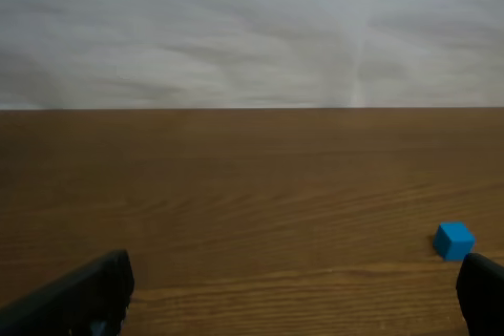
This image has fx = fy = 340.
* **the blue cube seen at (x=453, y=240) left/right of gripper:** Right.
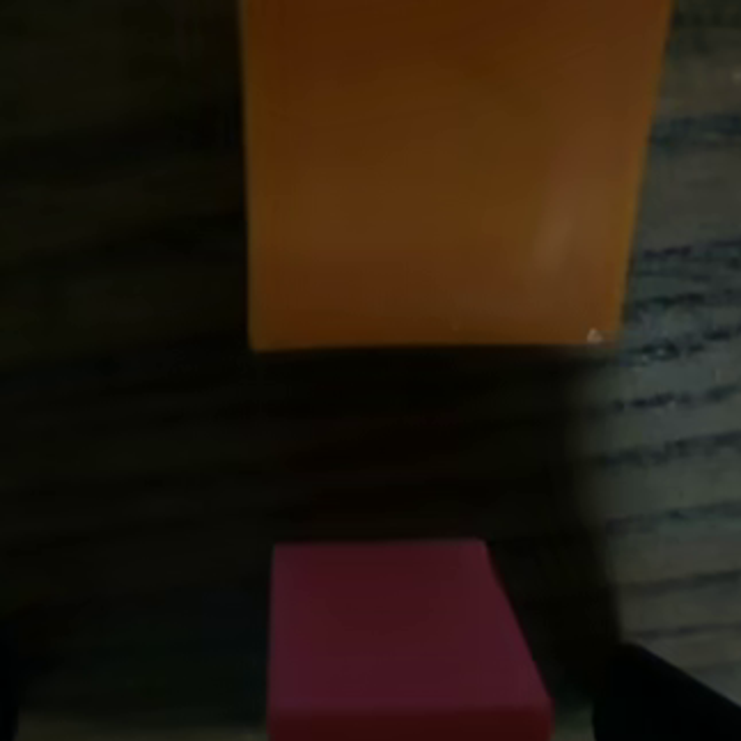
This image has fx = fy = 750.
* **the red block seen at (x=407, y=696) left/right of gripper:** Right.
